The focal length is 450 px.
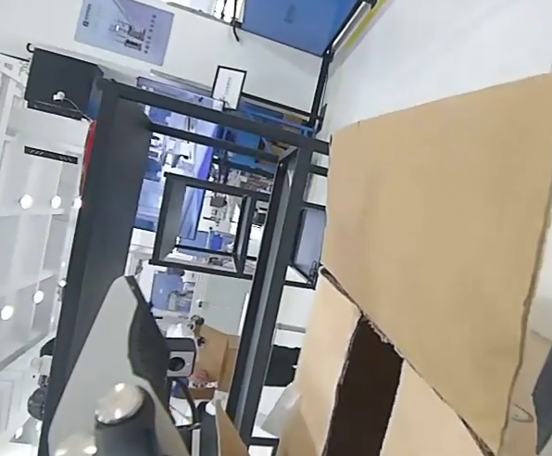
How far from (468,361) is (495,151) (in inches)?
3.10

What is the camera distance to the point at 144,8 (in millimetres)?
3442

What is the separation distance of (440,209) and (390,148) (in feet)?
0.27

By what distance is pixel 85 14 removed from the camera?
136.69 inches

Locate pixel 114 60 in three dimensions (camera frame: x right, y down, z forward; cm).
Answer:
(-115.5, -117.9, 353.1)

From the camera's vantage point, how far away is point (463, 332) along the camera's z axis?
6.37 inches

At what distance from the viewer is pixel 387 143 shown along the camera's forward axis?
267 mm

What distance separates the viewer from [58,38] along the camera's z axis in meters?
3.58

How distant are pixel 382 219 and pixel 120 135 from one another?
2.240ft

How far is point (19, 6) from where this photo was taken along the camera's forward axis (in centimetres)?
353.9

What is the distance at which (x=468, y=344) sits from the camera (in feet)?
0.52

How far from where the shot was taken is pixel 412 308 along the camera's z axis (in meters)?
0.21

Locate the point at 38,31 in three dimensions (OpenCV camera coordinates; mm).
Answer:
(-1687, -1384, 3580)

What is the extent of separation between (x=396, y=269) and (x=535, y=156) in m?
0.12

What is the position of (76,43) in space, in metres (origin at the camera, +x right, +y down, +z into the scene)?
(-1.428, -1.311, 3.573)

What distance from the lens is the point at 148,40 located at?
347.5 cm
